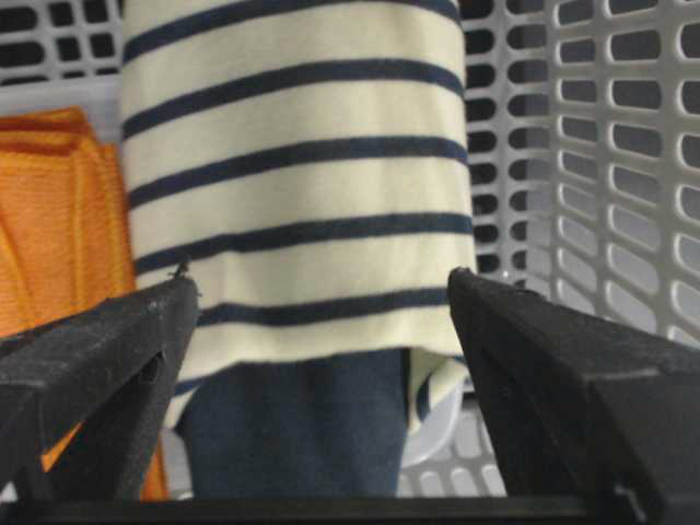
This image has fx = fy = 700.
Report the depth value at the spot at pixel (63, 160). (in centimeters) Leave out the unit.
22.1

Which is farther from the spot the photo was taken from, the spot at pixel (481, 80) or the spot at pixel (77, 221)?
spot at pixel (481, 80)

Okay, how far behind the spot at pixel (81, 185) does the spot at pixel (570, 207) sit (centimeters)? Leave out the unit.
7.1

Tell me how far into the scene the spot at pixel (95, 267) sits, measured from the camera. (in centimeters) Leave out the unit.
23.2

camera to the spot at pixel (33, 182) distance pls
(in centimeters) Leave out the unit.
22.0

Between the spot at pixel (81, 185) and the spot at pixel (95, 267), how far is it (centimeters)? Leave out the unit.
2.8

